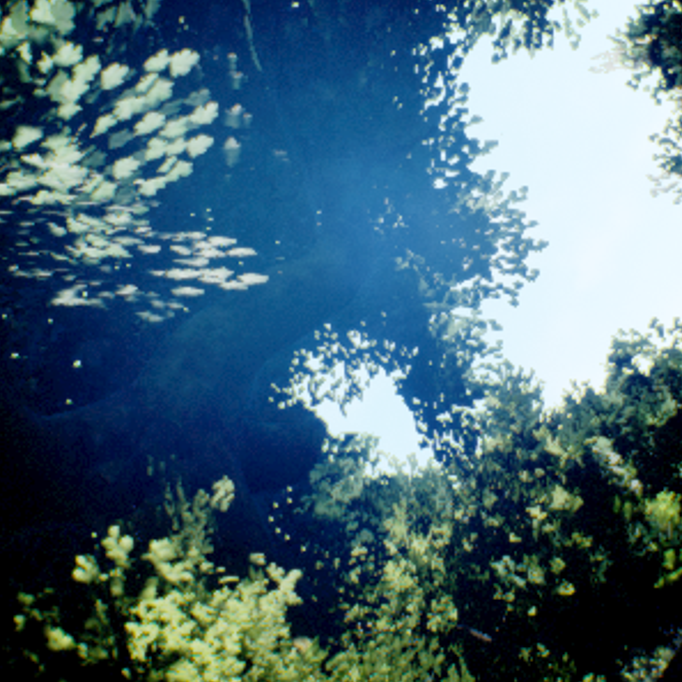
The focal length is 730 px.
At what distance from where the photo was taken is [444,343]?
92.0ft

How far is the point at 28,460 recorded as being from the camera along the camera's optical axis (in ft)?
46.5

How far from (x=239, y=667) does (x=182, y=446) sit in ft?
23.2

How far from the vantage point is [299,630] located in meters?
12.4

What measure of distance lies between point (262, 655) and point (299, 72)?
15.7 m

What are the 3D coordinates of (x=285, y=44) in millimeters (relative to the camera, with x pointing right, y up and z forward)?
(-1321, 7245, 17316)

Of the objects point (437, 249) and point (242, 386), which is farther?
point (437, 249)

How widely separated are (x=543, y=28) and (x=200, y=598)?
2066 cm

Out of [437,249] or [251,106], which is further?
[437,249]

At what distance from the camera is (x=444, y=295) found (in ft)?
81.9

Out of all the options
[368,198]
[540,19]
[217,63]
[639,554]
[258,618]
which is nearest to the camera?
[258,618]

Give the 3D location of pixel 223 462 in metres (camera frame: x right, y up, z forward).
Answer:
(-2.04, -2.10, 14.41)

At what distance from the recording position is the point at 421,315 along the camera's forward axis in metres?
28.8

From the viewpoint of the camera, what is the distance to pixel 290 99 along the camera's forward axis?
53.7 feet

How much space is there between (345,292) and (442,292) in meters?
7.44

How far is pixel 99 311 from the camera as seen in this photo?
13.4m

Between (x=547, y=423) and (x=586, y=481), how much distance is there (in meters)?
4.49

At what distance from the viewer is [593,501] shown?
4347 cm

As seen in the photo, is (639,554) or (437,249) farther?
(639,554)

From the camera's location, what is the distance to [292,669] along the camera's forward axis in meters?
6.91

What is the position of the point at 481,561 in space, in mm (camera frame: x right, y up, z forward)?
(9046, -13426, 47862)

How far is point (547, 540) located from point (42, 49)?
3661 centimetres

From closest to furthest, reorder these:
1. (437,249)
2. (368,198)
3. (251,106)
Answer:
(251,106) < (368,198) < (437,249)
